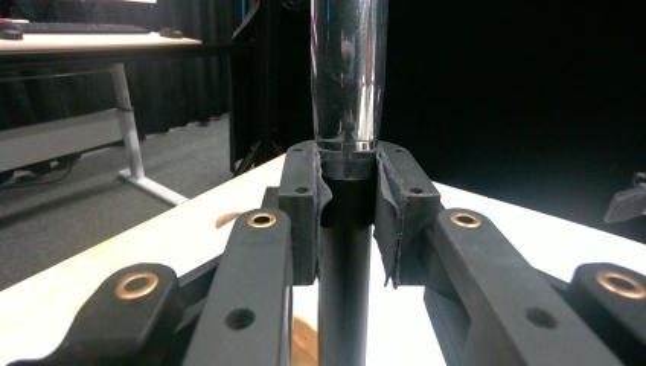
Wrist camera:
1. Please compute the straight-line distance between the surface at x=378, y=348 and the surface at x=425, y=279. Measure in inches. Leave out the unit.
8.0
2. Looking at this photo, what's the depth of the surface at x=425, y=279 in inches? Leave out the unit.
3.3
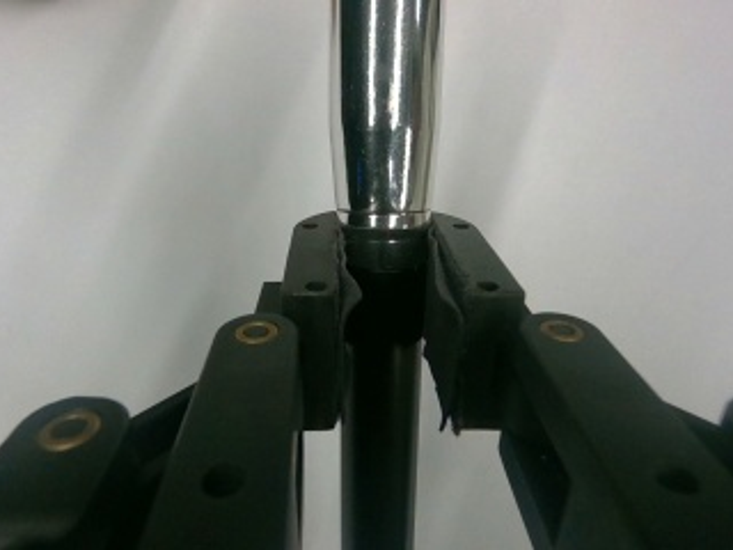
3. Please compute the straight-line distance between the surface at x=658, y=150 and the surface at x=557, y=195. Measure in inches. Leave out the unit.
1.7
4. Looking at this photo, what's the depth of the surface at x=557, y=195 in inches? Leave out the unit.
7.0
